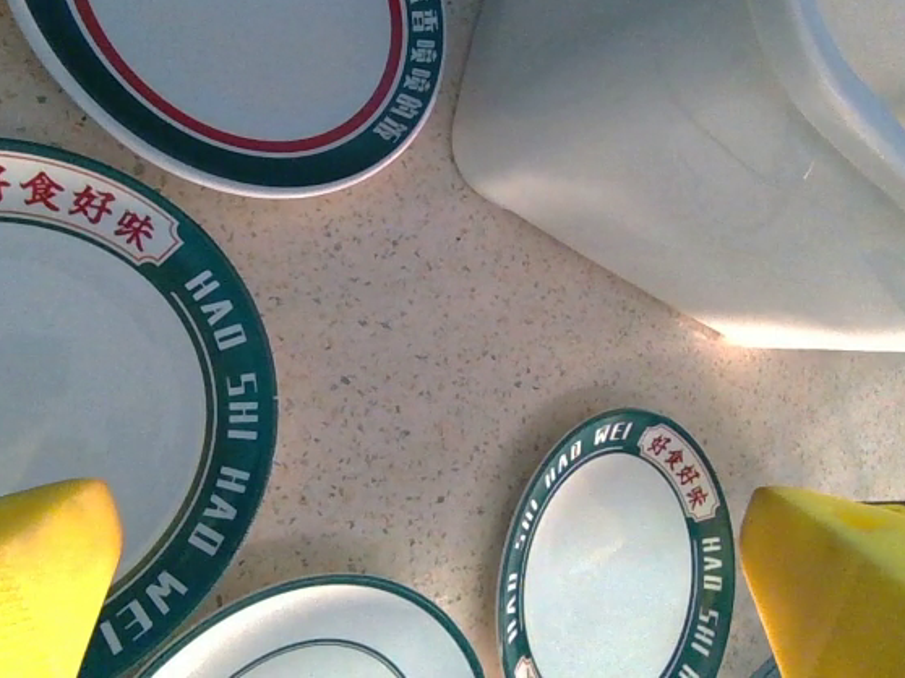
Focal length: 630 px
What is the forward (approach-axis) distance from the jaw tips to the green-rimmed plate near (618, 565)? 6.8 inches
What's the sideways correction so the jaws line up with the green-rimmed plate near (618, 565)? right 4.2 inches
